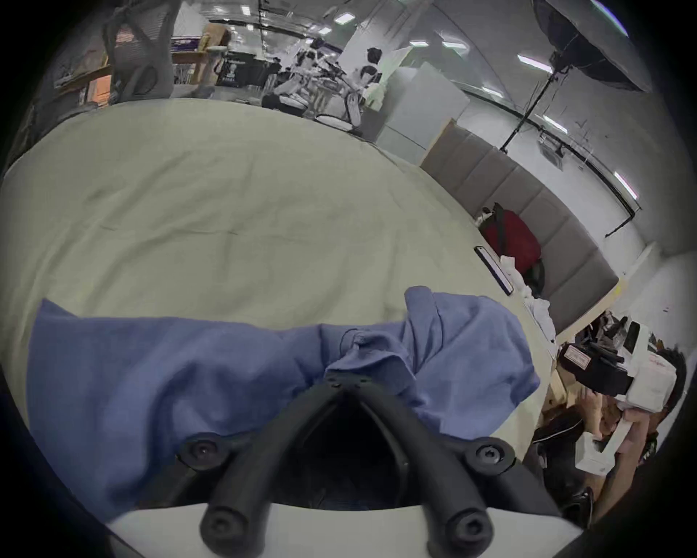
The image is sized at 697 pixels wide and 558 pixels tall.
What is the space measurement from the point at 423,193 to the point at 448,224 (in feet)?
0.554

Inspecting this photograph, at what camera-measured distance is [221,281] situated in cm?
12.5

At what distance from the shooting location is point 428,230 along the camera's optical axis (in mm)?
381

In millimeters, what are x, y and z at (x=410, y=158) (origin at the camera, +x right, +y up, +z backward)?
(972, 1910, -2838)

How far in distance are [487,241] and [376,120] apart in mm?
3027

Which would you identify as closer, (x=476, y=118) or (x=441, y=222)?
(x=441, y=222)

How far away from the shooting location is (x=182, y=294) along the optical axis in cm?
10.4

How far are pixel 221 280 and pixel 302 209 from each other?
13.2 centimetres

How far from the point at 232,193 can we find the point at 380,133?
10.183 ft

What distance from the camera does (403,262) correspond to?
0.831 feet

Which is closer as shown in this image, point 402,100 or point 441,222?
point 441,222

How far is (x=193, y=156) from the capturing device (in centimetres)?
19.8

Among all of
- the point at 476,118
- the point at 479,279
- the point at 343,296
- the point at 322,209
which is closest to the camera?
the point at 343,296

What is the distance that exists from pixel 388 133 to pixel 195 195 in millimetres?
3157

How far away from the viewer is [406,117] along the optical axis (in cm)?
228.8

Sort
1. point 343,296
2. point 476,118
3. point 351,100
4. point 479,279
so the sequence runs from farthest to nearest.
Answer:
point 476,118 → point 351,100 → point 479,279 → point 343,296

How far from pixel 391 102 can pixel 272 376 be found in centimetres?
347.8

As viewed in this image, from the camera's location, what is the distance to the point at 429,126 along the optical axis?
7.908ft

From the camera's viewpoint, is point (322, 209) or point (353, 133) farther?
point (353, 133)

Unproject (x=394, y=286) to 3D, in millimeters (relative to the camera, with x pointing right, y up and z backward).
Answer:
(47, -7, -212)

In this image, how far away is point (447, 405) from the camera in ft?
0.408

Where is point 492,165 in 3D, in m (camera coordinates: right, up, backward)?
(0.640, 0.509, -0.693)

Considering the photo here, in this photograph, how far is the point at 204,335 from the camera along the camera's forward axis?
0.093 metres
